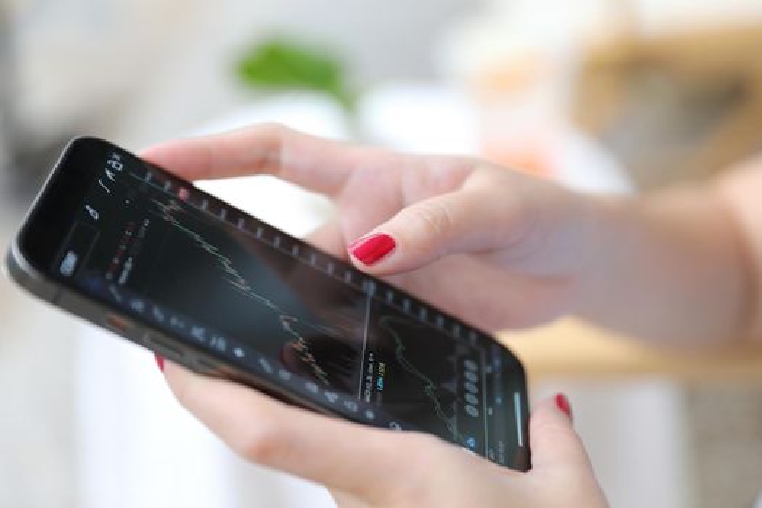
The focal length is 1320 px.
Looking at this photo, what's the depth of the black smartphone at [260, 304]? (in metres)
about 0.326 m
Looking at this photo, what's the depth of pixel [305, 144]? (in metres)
about 0.359 m
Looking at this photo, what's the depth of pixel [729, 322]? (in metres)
about 0.467 m
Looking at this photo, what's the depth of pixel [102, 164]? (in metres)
about 0.325 m
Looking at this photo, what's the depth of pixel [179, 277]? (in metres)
about 0.314 m
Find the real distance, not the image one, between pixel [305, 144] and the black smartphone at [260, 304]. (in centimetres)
about 5.4 cm
